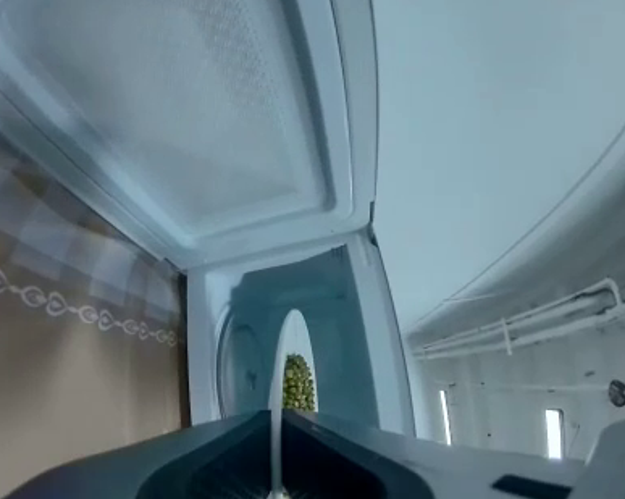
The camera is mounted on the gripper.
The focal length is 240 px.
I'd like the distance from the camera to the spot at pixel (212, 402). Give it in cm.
21.7
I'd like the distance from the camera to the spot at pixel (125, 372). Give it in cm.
16.0
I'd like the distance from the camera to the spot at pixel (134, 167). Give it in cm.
15.7
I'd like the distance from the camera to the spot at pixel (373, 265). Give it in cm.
26.8
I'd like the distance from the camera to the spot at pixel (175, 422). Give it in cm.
19.7
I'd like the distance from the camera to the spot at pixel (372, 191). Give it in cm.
22.7
